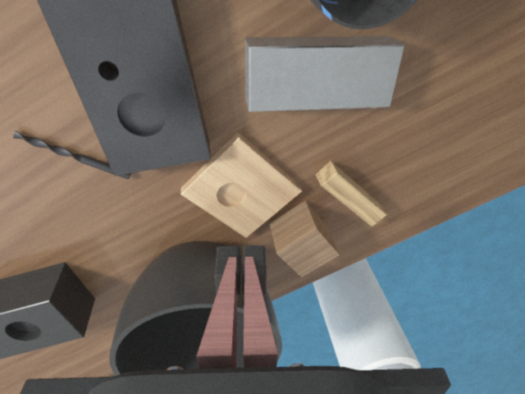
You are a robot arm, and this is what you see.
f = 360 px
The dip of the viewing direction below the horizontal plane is 53 degrees.
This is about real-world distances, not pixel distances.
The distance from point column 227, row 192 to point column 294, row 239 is 6 centimeters.
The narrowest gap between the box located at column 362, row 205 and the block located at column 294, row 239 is 2 centimeters.
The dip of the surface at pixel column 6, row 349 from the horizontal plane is 0 degrees.
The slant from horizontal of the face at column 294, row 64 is 0 degrees.
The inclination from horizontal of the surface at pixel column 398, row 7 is 88 degrees.
